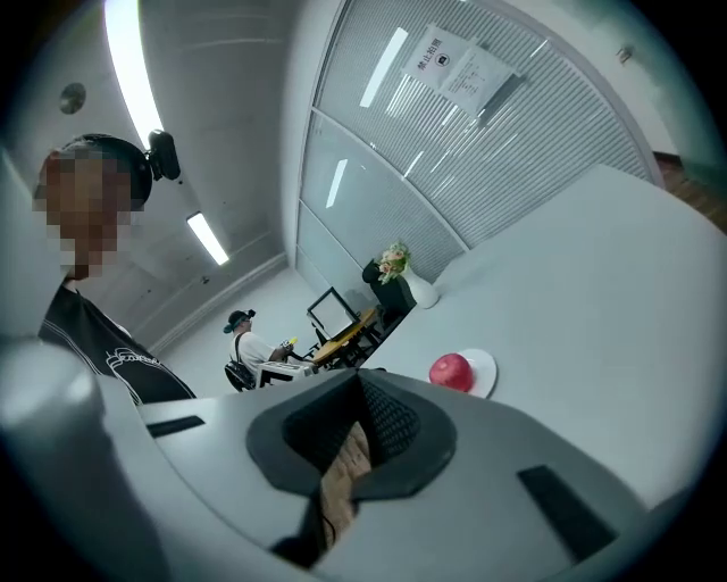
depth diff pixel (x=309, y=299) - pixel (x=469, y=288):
335 cm
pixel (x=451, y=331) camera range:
45 cm
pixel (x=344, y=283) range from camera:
254 cm
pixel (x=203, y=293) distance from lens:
319 cm
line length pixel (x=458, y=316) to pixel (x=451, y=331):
7 cm
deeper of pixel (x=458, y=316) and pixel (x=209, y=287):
Pixel (x=209, y=287)
